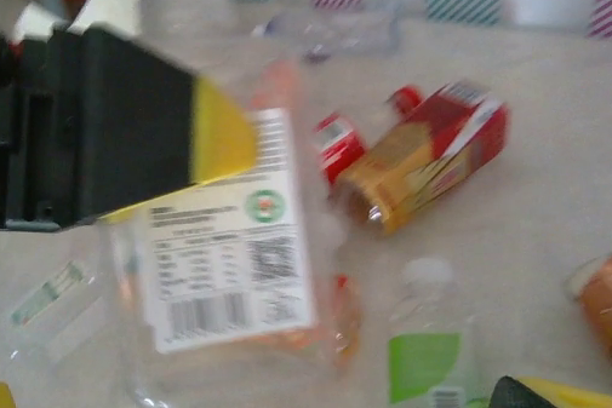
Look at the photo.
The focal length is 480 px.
Q: If y coordinates were measured upward from the bottom edge of the photo, which of the green label at [427, 369] or the crushed red-and-gold bottle at [427, 157] would have the larger y?
A: the crushed red-and-gold bottle
Q: In a left-right flipped copy of this picture, which side would the crushed red-and-gold bottle at [427, 157] be on relative to the white barcode label at [227, 236], left or right?
A: left
Q: Trading the positions of the white barcode label at [227, 236] and the green label at [427, 369], which of them, the white barcode label at [227, 236] or the green label at [427, 369], moves to the right?
A: the white barcode label
Q: If the frame stays fixed, which way must the picture move to put the green label at [427, 369] in the centre, right or left?
A: left
Q: Suppose the picture is drawn on a screen starting at its bottom row. Which shows up first, the crushed red-and-gold bottle at [427, 157] or the green label at [427, 369]?
A: the green label
